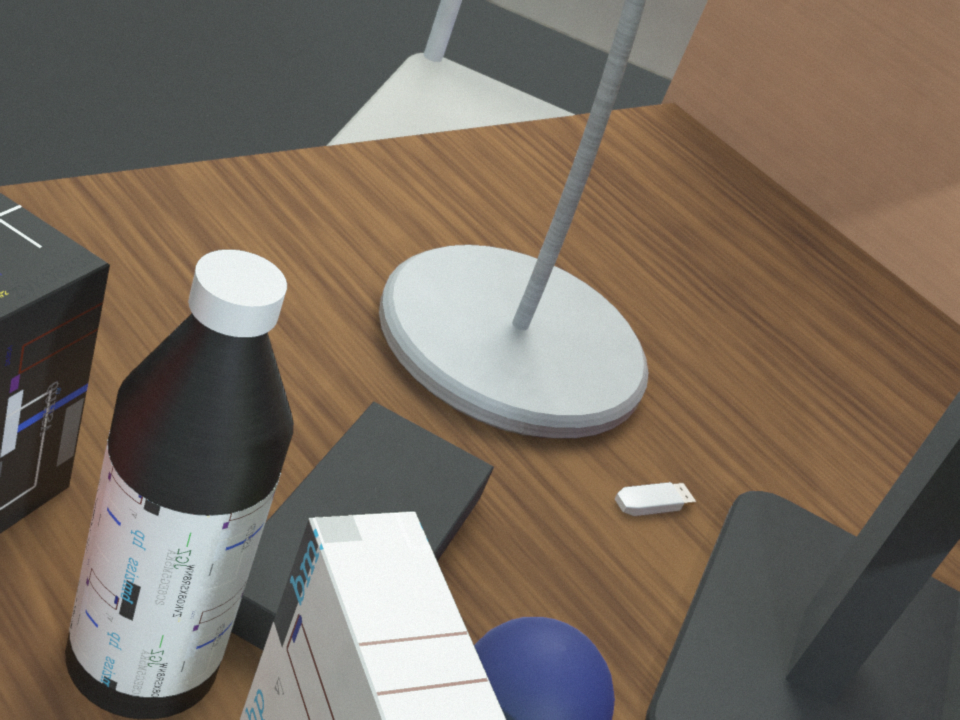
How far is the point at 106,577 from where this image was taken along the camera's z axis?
485mm

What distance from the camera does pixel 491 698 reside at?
37.1 centimetres

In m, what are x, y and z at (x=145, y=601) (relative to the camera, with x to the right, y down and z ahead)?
(-0.122, 0.088, 0.483)

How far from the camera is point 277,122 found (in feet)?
8.425

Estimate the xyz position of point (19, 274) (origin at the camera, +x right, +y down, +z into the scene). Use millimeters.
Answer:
(-177, -33, 507)

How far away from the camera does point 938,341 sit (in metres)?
0.982

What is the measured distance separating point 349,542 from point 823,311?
0.639m

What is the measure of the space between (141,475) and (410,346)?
1.007 ft

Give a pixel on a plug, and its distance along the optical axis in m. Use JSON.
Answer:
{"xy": [654, 498], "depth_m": 0.723}

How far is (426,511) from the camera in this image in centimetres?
63.2

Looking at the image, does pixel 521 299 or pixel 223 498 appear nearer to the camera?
pixel 223 498

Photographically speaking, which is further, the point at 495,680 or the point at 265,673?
the point at 495,680

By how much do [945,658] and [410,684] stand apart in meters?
0.425

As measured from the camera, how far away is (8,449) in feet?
1.771

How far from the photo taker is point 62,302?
20.27 inches

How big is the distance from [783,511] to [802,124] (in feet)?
1.454

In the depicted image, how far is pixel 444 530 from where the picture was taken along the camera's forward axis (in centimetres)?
62.6

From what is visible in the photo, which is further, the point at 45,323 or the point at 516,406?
the point at 516,406
